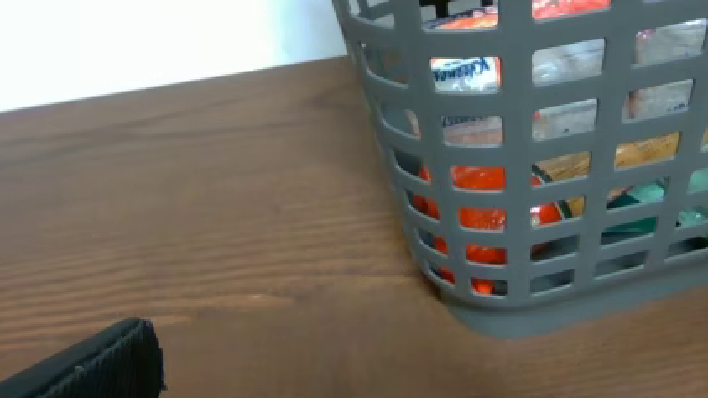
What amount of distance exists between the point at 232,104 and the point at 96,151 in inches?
5.09

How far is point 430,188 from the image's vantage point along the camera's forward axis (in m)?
0.215

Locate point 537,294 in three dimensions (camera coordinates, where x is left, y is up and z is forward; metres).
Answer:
(-0.085, -0.044, 0.248)

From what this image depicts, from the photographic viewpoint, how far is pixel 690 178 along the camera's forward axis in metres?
0.216

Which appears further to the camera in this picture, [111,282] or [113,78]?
[113,78]

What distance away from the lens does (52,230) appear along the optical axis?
44.1 centimetres

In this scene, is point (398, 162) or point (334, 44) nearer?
point (398, 162)

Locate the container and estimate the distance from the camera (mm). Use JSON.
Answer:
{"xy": [380, 108], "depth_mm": 206}

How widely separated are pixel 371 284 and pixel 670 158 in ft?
0.615

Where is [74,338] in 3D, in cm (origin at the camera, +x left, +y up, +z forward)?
(16.3, -8.1, 34.7)

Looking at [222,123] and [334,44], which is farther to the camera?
[334,44]

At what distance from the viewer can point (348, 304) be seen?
1.070 ft

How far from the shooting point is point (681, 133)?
19.1cm

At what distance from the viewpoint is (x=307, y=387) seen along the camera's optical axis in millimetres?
288

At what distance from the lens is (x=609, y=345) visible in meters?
0.269

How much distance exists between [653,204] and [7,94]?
66.4cm

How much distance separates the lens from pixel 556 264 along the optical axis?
23.4 centimetres

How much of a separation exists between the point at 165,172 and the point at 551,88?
38.2cm
